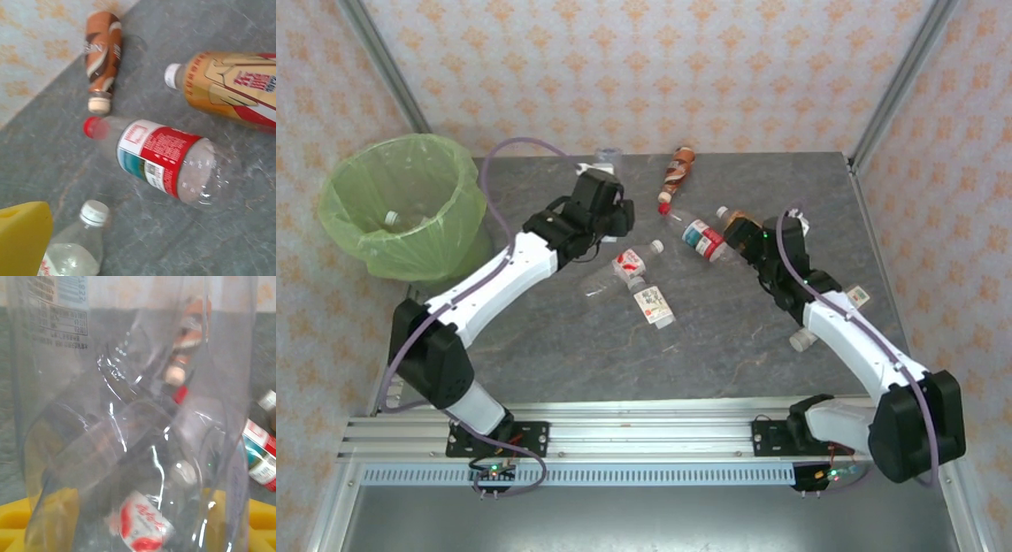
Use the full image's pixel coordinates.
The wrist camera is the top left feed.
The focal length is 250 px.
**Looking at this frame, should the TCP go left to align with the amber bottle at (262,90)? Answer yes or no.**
No

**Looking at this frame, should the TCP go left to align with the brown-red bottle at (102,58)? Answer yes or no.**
Yes

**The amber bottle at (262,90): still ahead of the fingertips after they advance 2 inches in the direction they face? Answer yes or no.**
Yes

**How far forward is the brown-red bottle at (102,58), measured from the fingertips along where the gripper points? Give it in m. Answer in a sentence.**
The forward distance from the fingertips along the approach axis to the brown-red bottle at (102,58) is 0.321 meters.

